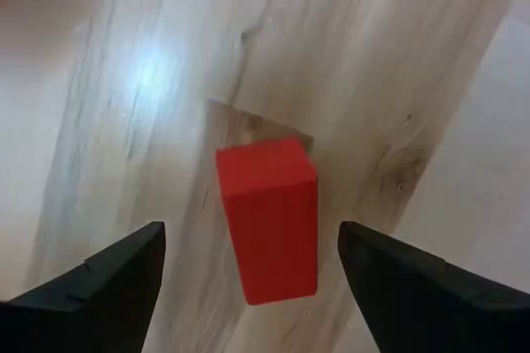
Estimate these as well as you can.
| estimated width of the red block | 1.1 in |
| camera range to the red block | 3.9 in |
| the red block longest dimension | 2.2 in |
